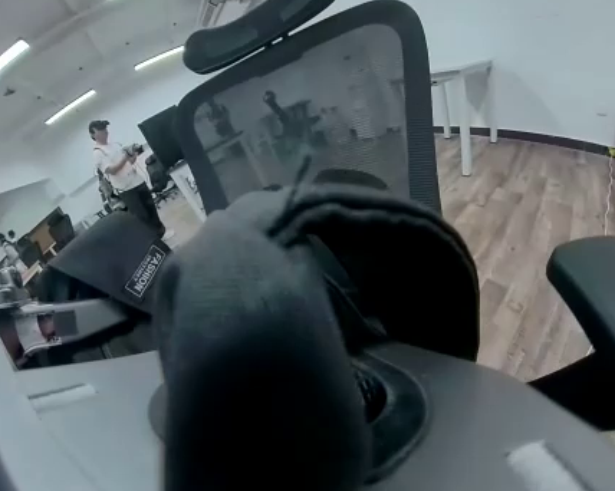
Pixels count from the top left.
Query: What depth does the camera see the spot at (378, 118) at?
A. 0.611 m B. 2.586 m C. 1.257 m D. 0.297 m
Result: D
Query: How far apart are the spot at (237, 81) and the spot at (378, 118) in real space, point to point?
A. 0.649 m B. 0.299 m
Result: B
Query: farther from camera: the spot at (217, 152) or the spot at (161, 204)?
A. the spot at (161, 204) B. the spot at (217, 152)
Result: A
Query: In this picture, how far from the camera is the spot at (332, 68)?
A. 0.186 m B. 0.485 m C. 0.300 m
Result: C
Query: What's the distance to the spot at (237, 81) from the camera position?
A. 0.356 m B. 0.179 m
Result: A
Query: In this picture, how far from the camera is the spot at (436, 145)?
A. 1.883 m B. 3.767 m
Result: A
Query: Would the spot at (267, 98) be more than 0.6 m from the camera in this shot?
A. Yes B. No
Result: B
